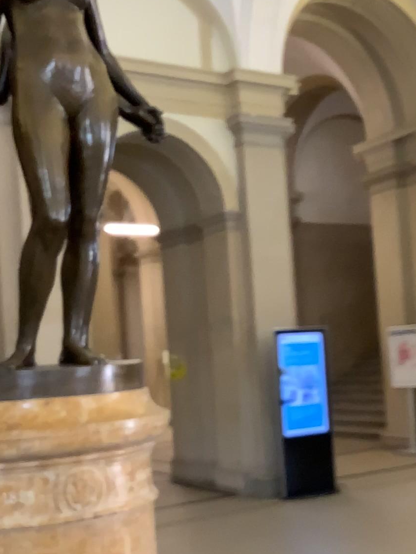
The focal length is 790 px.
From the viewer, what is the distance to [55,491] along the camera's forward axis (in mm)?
1413

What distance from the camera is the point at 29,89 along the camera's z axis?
1501 mm

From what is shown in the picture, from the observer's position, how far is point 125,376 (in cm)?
151

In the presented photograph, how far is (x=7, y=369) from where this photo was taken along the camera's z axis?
4.83 feet

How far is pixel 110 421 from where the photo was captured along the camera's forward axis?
4.73 ft

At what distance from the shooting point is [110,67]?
5.48ft

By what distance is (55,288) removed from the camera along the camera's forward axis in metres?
1.54

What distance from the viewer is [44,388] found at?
1439mm

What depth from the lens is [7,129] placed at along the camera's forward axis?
4.97 ft

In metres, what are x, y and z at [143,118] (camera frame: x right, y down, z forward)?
(-0.14, -0.34, 1.76)
